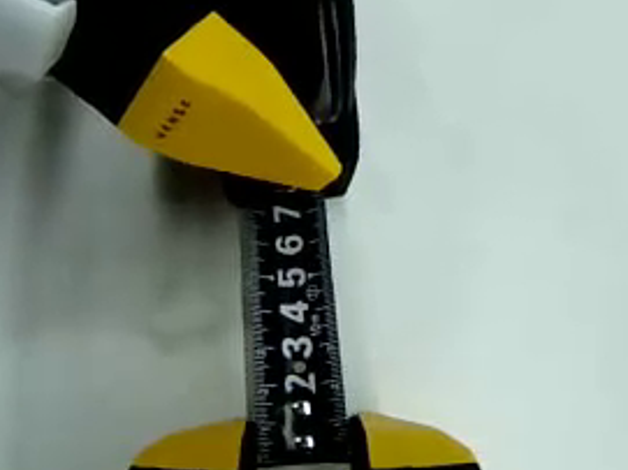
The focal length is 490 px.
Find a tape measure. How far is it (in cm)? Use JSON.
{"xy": [297, 408], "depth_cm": 11.1}
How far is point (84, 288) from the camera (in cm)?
14.7
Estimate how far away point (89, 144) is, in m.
0.174
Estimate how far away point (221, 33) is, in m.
0.097
